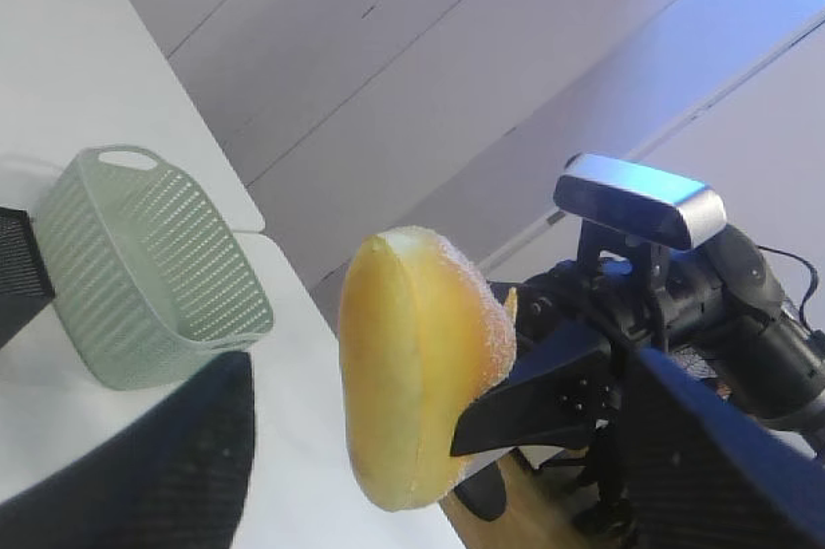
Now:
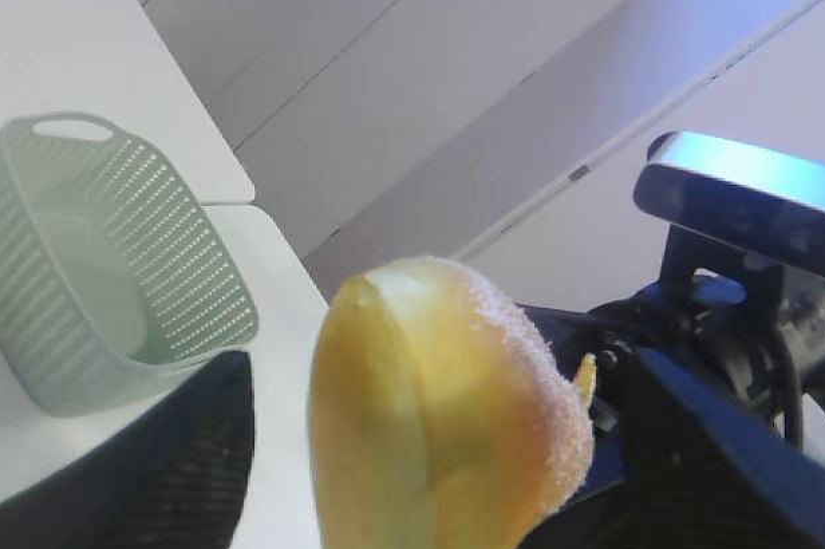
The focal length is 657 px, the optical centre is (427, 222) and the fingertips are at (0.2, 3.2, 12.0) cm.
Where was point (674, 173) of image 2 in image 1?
[579, 181]
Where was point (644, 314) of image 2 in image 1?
[560, 278]
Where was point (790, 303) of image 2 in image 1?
[663, 273]
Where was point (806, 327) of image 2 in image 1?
[682, 297]
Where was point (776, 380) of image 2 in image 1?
[650, 324]
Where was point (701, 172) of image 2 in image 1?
[594, 179]
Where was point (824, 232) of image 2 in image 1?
[666, 216]
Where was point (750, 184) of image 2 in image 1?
[623, 186]
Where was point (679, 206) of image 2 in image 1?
[584, 205]
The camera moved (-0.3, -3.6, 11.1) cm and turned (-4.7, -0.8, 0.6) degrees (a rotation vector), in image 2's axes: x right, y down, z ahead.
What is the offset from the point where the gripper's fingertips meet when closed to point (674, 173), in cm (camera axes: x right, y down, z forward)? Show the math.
In image 1: (579, 181)
Lens distortion: small
With the camera's turn undone = (579, 181) rotated by (4.7, 0.8, -0.6) degrees = (589, 125)
Shift in x = 589 - 674 = -85 px
Pixels from centre = 589 - 427 = 162 px
Depth = (focal length × move right - pixels from centre × move ahead) / shift = (657 × (-0.3) - 162 × 11.1) / (-85) = (-197.1 - 1798.2) / (-85) = -1995.3 / (-85) = 23.5 cm
Right of the camera = (x - centre x) × depth / focal length = (674 - 427) × 23.5 / 657 = 8.8 cm
Down from the camera = (y - centre y) × depth / focal length = (173 - 222) × 23.5 / 657 = -1.8 cm
From the fingertips = (right, down, depth) - fingertips = (8.8, -1.8, 23.5) - (0.2, 3.2, 12.0) = (8.6, -5.0, 11.5) cm
Would the fingertips close on that exact spot? no
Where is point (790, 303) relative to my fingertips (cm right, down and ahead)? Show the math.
In image 1: (663, 273)
Lens distortion: small
With the camera's turn undone = (663, 273) rotated by (4.7, 0.8, -0.6) degrees = (673, 217)
Shift in x = 673 - 790 = -117 px
Pixels from centre = 673 - 427 = 246 px
Depth = (focal length × move right - pixels from centre × move ahead) / shift = (657 × (-0.3) - 246 × 11.1) / (-117) = (-197.1 - 2730.6) / (-117) = -2927.7 / (-117) = 25.0 cm
Right of the camera = (x - centre x) × depth / focal length = (790 - 427) × 25.0 / 657 = 13.8 cm
Down from the camera = (y - centre y) × depth / focal length = (303 - 222) × 25.0 / 657 = 3.1 cm
From the fingertips = (right, down, depth) - fingertips = (13.8, 3.1, 25.0) - (0.2, 3.2, 12.0) = (13.6, -0.1, 13.0) cm
Would the fingertips close on that exact spot? no
